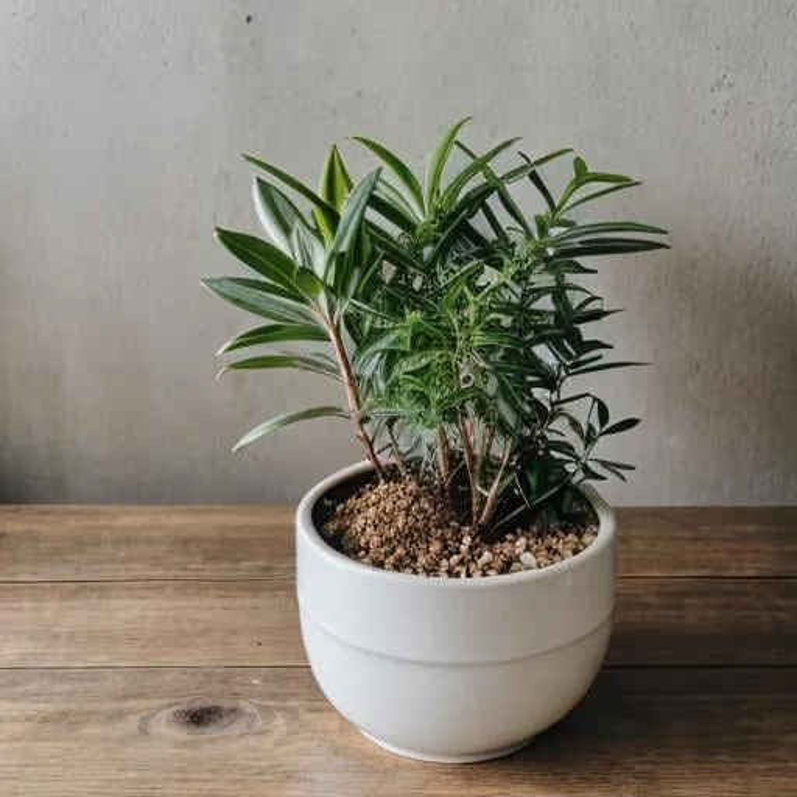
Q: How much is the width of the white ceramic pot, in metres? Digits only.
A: 0.147
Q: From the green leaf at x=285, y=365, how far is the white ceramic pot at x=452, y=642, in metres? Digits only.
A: 0.170
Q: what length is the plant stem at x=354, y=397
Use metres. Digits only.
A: 0.083
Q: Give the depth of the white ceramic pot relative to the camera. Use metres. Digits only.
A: 0.875
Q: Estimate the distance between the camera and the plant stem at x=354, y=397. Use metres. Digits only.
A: 0.932
